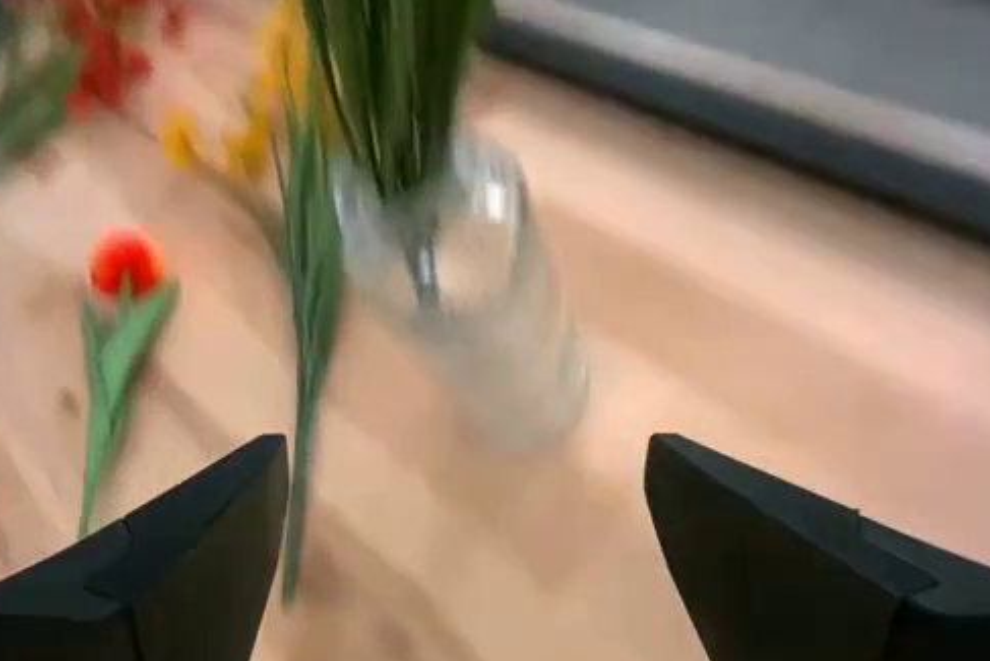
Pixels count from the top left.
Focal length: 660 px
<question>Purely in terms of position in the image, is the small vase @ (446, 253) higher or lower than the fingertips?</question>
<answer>higher</answer>
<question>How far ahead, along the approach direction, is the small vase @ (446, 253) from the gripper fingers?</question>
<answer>around 2.4 in</answer>
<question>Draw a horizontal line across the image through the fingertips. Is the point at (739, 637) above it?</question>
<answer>no</answer>
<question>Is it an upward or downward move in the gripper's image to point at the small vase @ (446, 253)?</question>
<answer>up</answer>
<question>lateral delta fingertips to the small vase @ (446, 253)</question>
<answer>0.2 in left</answer>
